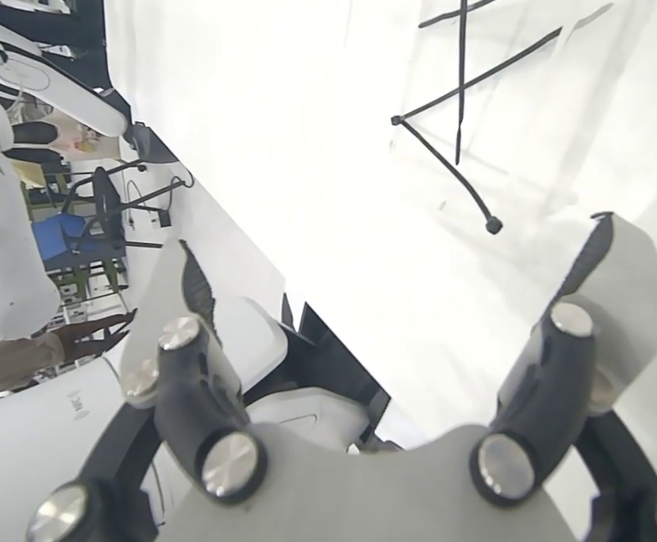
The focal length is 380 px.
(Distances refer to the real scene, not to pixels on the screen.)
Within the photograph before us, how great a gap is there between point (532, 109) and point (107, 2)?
689mm

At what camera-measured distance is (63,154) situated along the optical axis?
2.664m

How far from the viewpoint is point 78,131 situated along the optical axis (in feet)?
8.466

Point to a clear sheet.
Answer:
[597, 28]

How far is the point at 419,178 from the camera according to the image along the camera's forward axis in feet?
0.573

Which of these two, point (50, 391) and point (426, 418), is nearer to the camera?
point (426, 418)

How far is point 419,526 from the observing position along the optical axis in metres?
0.068

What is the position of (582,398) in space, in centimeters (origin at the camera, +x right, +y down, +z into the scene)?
(4.7, 2.3, 6.4)

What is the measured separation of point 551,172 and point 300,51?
18.3 centimetres

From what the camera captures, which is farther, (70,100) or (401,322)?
(70,100)

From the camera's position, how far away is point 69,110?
1.659 m

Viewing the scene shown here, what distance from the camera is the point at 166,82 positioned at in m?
0.433

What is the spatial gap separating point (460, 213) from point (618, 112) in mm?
73

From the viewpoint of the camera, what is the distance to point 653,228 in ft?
0.344

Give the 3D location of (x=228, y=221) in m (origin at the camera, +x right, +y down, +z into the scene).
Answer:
(-0.553, -0.317, 2.162)

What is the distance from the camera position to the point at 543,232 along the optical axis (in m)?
0.133

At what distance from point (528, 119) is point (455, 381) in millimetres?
134

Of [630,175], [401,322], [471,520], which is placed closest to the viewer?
[471,520]
